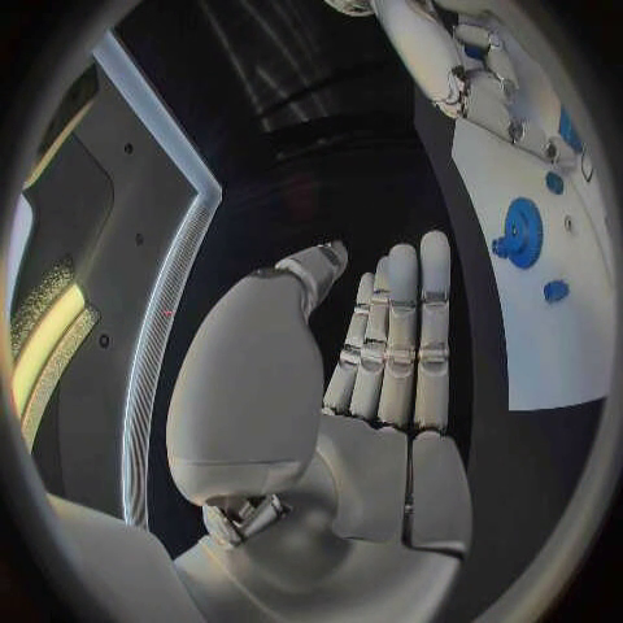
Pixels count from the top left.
Query: Camera-to-point at <275, 197> range? Answer in a sentence.
Result: In camera coordinates, the point at <275, 197> has a depth of 111.5 cm.
Query: Give me the depth of the point at <188, 293>. Answer in a sentence.
Result: From where the picture was taken, the point at <188, 293> is about 115.6 cm away.
Query: What distance is the point at <261, 244> from the camera at? Tell me briefly.
Result: The camera depth at the point at <261, 244> is 98.6 cm.
Query: At what distance from the camera does the point at <188, 268> appear? Tell me briefly.
Result: The point at <188, 268> is at a depth of 125.5 cm.
Query: The point at <299, 214> — depth? Tell me briefly.
Result: The point at <299, 214> is at a depth of 94.7 cm.
Query: Range to the point at <247, 208>? Answer in a sentence.
Result: Measured from the camera, the point at <247, 208> is 122.8 cm away.
